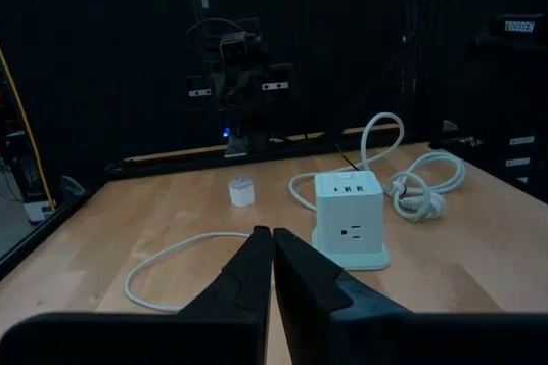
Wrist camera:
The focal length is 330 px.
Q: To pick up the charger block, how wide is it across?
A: 2.7 inches
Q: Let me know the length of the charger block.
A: 4.3 inches
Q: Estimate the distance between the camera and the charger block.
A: 13.6 inches
